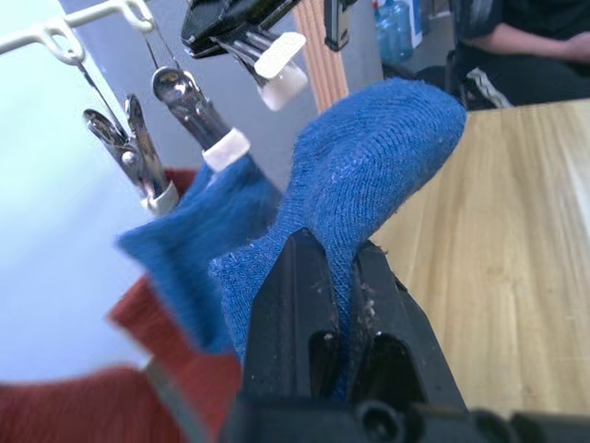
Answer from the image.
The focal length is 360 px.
Question: I'd like the distance from the camera to point (548, 129). (Unit: meters) Return JSON.
Answer: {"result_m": 0.422}

Question: Compared with point (329, 334), is point (377, 150) closer to the camera? Return JSON.
Answer: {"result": false}

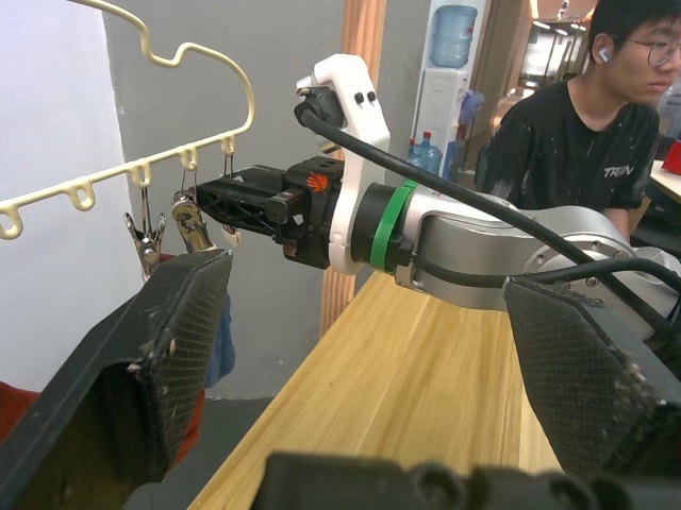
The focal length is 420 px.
Question: I'd like the distance from the camera to point (387, 201). (Unit: meters) Return JSON.
Answer: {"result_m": 0.232}

Question: Compared with point (238, 464), is point (552, 164) closer to the camera? Return JSON.
Answer: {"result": false}

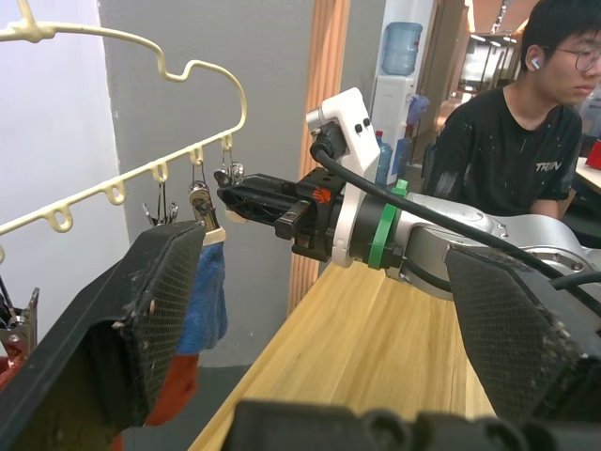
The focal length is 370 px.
Question: I'd like the distance from the camera to point (547, 293). (Unit: meters) Return JSON.
Answer: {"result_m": 0.073}

Question: Compared with point (517, 225), is point (150, 248) closer to the camera? Return JSON.
Answer: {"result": true}

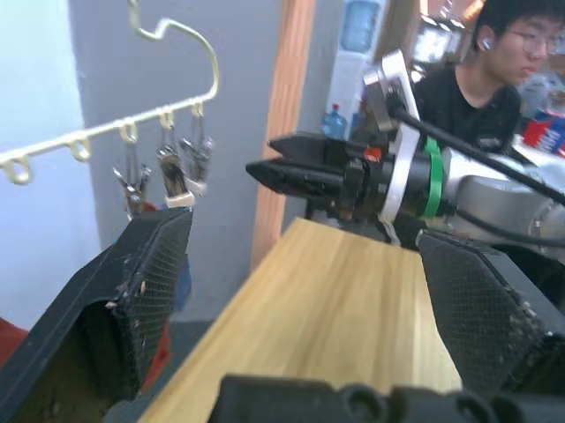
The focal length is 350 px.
Question: I'd like the distance from the camera to point (229, 315). (Unit: meters) Return JSON.
Answer: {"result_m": 0.421}

Question: Compared with point (288, 158), is point (418, 359) closer to the camera? Return JSON.
Answer: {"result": false}

